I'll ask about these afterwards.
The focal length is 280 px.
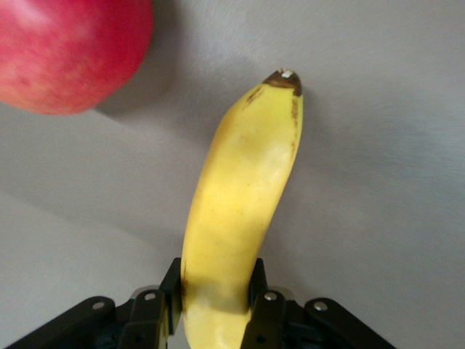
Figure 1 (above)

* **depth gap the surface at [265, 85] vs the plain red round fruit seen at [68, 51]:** 2.2 cm
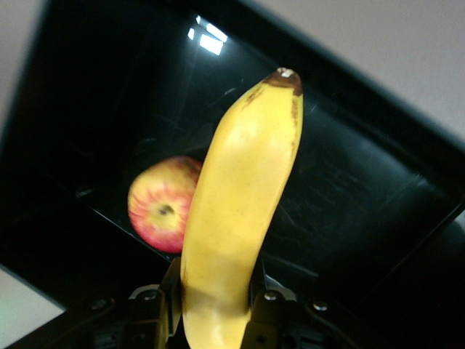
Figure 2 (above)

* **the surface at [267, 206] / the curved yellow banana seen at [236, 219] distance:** 1.4 cm
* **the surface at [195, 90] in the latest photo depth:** 24.8 cm
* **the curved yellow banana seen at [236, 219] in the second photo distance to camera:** 11.3 cm
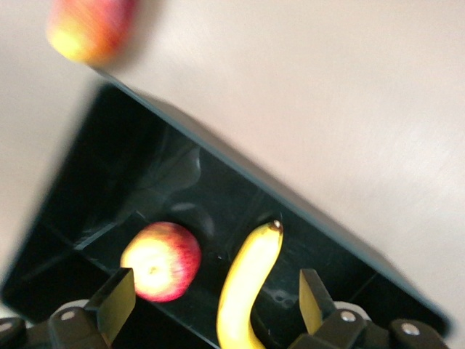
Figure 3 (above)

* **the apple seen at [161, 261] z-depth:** 25.8 cm
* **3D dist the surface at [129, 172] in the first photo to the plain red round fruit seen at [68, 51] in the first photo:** 8.8 cm
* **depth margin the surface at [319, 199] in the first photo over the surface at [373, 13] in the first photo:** 3.3 cm
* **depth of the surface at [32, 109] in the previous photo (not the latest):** 18.9 cm
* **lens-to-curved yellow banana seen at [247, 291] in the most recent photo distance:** 27.5 cm
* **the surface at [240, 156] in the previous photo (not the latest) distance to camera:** 10.6 cm
